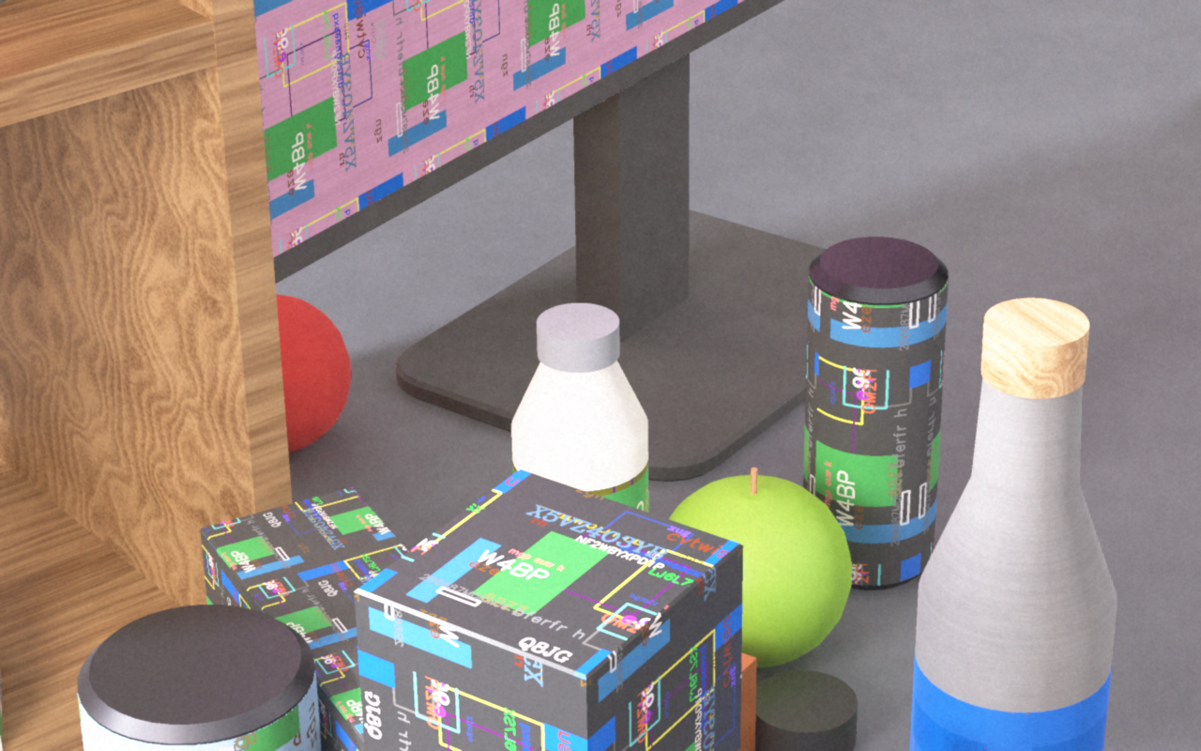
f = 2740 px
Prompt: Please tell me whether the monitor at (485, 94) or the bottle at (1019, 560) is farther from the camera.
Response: the monitor

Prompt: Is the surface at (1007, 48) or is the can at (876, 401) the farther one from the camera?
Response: the surface at (1007, 48)

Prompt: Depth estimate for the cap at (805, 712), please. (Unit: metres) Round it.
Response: 0.99 m

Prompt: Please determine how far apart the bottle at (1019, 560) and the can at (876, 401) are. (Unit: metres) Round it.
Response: 0.24 m

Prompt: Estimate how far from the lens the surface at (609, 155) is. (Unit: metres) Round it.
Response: 1.21 m

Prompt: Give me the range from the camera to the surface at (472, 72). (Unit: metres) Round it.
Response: 1.09 m

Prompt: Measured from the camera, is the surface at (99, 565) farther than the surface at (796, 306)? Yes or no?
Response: no

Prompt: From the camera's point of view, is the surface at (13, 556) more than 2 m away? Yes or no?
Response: no

